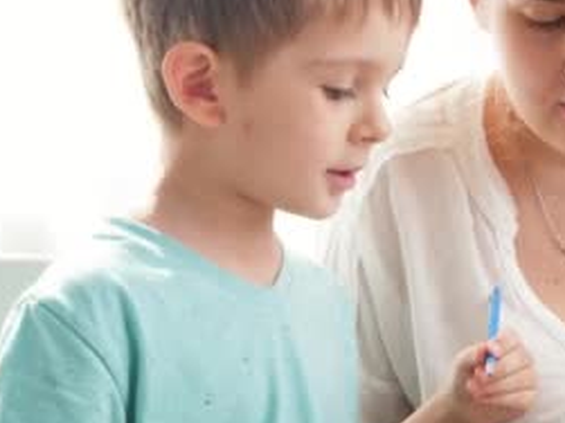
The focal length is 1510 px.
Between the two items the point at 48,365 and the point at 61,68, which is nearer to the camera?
the point at 48,365

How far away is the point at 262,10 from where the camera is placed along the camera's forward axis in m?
1.07

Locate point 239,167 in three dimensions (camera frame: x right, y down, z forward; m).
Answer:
(-0.03, -0.03, 1.09)

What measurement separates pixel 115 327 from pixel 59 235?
889 mm

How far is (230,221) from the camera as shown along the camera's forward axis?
3.69 ft

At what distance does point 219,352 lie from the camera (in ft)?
3.53

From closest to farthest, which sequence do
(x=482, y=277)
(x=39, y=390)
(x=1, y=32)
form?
(x=39, y=390) < (x=482, y=277) < (x=1, y=32)

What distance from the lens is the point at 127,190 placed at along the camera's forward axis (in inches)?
76.6

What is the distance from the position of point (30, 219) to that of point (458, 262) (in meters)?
0.67

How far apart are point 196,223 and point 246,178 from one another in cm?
5

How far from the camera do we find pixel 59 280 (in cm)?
103

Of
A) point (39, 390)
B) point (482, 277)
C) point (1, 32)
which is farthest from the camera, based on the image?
point (1, 32)

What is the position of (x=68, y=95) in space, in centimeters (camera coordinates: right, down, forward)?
(-26, -14, 188)

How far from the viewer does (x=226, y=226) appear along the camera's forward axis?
1122 millimetres

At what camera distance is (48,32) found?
6.08 feet

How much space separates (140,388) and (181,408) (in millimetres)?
38

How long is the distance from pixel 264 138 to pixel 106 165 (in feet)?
2.85

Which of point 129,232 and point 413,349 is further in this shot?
point 413,349

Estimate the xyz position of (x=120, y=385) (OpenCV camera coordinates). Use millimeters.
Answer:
(-107, 116, 1014)

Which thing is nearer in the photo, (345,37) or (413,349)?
(345,37)

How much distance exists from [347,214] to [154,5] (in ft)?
1.27

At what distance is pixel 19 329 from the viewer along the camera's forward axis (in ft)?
3.28

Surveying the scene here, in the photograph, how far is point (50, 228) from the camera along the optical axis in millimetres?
1881
